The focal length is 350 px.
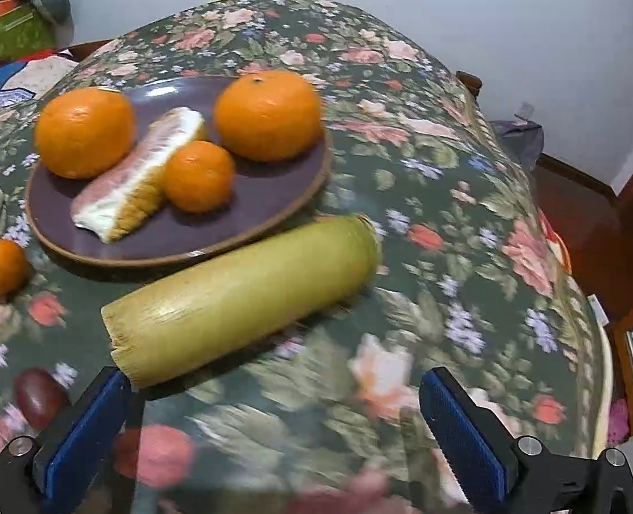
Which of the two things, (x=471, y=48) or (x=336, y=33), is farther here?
(x=471, y=48)

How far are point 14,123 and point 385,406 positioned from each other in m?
0.37

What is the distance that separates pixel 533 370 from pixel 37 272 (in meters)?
0.27

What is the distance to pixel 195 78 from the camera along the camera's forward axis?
25.1 centimetres

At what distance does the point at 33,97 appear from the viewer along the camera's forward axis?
596mm

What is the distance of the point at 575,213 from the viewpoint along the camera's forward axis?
4.615 ft

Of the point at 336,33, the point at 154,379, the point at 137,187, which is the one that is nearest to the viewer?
the point at 154,379

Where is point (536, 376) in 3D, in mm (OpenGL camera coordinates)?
(124, -63, -160)

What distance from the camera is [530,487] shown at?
53 mm

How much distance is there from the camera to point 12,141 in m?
0.20

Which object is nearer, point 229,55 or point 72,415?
point 72,415

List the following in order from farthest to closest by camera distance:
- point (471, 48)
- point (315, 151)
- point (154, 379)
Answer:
point (471, 48) > point (315, 151) > point (154, 379)

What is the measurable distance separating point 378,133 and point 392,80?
19.8cm

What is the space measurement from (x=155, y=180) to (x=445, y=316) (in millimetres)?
163

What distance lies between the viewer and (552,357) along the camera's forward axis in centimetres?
16.9

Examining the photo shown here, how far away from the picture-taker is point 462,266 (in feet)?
0.64

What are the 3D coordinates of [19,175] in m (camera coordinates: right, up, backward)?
(-0.201, 0.061, -0.175)

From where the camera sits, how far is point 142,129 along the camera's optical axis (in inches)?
8.52

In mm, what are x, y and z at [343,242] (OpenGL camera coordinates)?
(11, 6, -138)

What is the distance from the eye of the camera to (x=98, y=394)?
7.9 cm

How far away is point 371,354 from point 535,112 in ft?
5.83

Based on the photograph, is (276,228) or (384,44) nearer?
(276,228)

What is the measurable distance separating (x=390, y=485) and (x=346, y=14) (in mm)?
639
